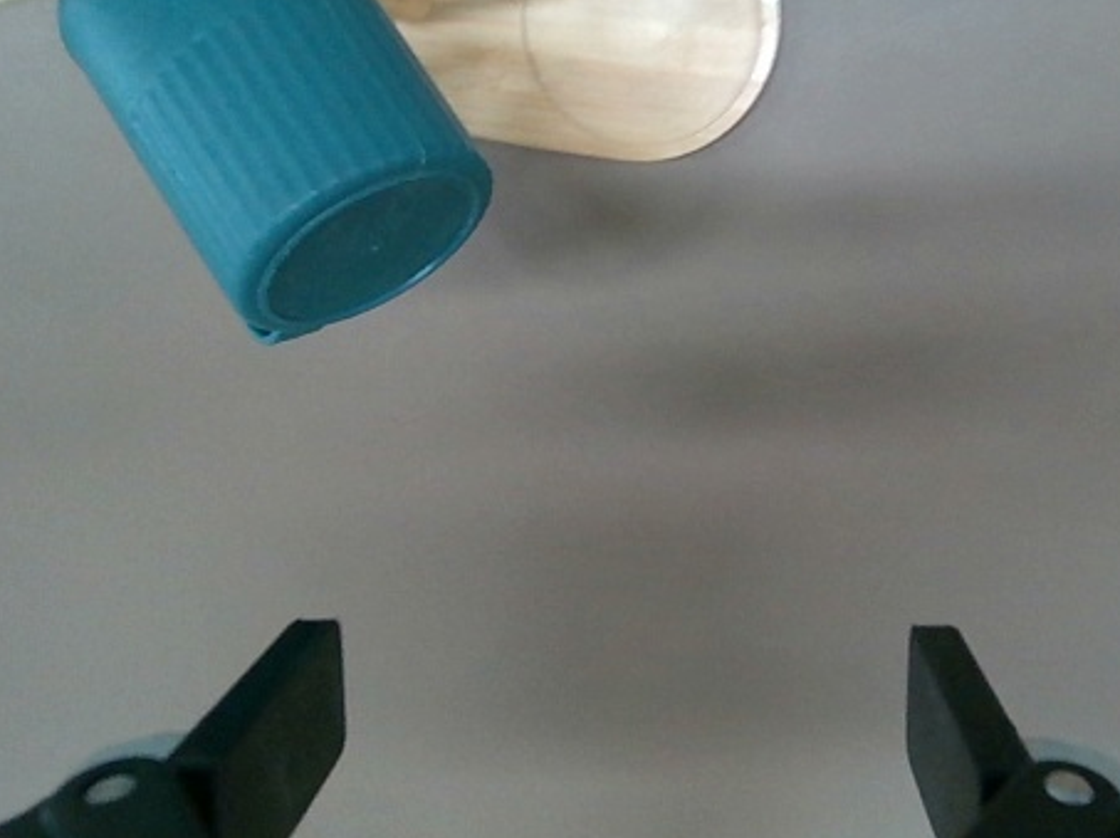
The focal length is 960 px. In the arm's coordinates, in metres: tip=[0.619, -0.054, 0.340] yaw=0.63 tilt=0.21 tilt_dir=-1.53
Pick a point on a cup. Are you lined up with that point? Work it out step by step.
Cup: at (265, 110)
Going straight down, the gripper lands at: (747, 227)
Offset right in the image ≈ -0.099 m
Offset up in the image ≈ 0.085 m
Image right, in the arm's axes = (cos(yaw), sin(yaw)) = (cos(0.63), sin(0.63)) = (0.808, 0.589)
Image up, in the arm's axes = (-sin(yaw), cos(yaw)) = (-0.589, 0.808)
Move = offset right × image right + offset up × image up = -0.099 × (0.808, 0.589) + 0.085 × (-0.589, 0.808) = (-0.130, 0.010) m
Goal = tip + move = (0.619, -0.054) + (-0.130, 0.010) = (0.489, -0.044) m
Distance to move = √((-0.130)² + 0.010²) = 0.130 m
Lined up (within 0.02 m)? 0.130 ≥ 0.02, so no
